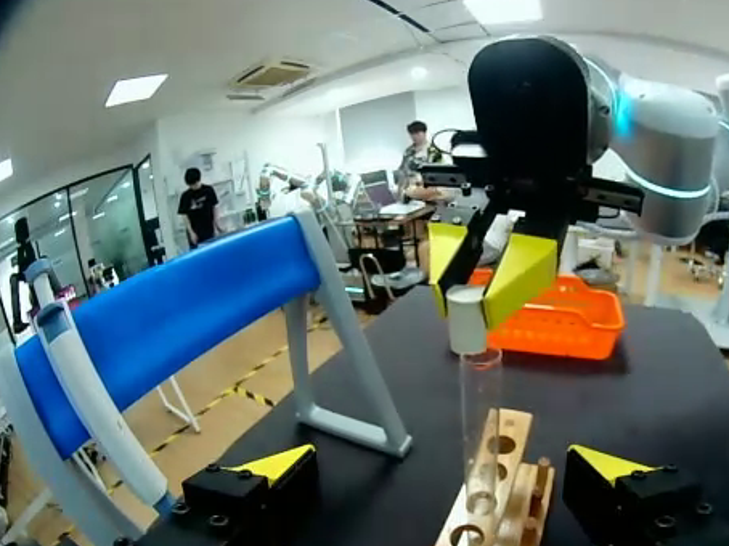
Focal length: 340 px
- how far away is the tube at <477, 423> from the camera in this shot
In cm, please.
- 15.1cm, roughly.
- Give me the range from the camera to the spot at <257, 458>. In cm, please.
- Approximately 37.2cm.
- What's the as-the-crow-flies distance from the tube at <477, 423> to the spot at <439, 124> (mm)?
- I get 5838mm.
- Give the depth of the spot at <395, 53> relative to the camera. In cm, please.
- The spot at <395, 53> sits about 355.4cm away.
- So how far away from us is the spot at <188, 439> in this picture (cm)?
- It's 154.5cm away.
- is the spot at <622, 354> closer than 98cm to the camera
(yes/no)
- Yes
